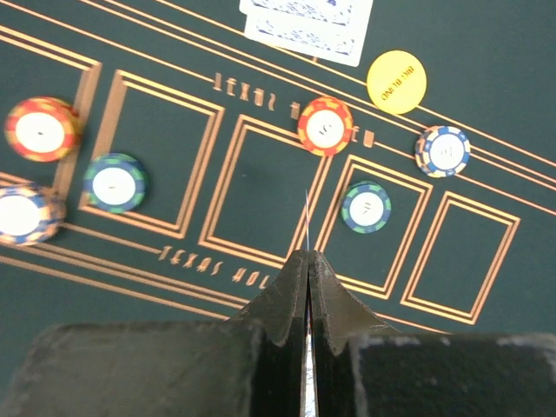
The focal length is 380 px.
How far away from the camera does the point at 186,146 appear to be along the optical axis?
29.5cm

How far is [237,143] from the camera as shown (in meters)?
0.297

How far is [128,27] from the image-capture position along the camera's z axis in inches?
10.95

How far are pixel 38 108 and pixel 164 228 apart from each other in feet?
0.382

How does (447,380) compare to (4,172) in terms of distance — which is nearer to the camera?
(447,380)

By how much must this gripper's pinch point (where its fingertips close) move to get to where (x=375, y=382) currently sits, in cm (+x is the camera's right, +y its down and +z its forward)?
(-0.3, -1.4, -11.7)

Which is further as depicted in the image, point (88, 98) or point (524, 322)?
point (524, 322)

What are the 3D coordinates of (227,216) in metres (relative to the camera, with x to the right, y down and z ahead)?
(-0.040, 0.007, 0.306)

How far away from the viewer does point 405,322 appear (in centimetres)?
33.2

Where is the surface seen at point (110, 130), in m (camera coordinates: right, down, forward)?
(-0.123, -0.057, 0.290)

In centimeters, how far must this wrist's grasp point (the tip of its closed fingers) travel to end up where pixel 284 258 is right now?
16.8

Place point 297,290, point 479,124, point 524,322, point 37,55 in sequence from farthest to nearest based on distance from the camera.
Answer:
point 524,322, point 479,124, point 37,55, point 297,290

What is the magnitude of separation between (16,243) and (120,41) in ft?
0.560

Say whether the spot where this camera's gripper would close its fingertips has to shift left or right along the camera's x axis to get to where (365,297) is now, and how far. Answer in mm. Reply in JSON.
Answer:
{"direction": "right", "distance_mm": 65}

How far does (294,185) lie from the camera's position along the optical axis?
305 mm

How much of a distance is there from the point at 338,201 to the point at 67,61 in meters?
0.223

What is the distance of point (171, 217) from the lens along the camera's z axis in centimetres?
30.4

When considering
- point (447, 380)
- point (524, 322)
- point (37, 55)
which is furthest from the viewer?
point (524, 322)

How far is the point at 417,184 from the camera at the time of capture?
0.310m

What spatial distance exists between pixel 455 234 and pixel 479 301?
7.2cm

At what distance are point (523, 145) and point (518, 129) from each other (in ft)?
0.049

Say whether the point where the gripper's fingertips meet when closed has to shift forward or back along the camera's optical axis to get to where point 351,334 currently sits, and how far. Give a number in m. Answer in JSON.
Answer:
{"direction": "back", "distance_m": 0.075}

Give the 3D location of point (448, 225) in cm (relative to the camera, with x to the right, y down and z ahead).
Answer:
(15.0, 1.5, 31.8)

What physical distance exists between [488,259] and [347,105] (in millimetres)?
190

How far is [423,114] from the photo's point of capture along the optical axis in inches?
11.81

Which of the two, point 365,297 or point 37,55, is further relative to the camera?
point 365,297

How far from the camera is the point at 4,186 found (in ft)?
0.961
